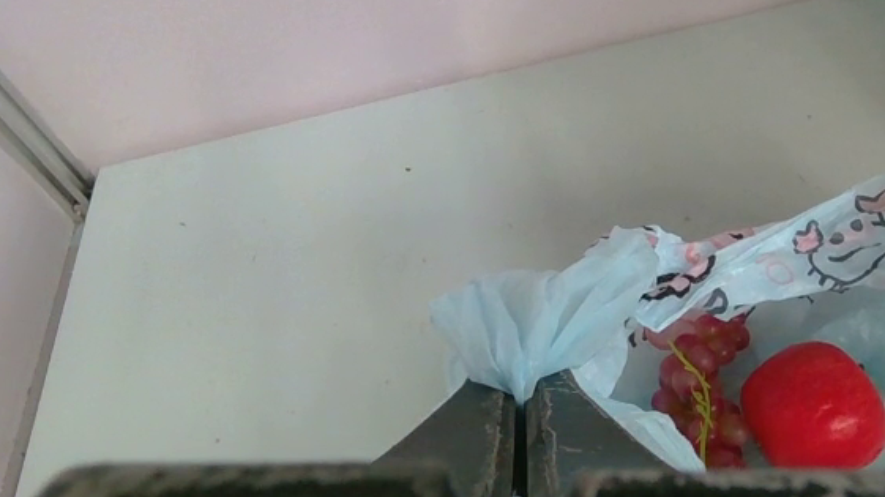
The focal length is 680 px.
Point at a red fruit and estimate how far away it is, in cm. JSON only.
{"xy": [814, 409], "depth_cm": 36.0}
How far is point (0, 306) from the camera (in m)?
0.564
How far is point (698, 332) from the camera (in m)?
0.432
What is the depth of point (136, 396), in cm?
50.4
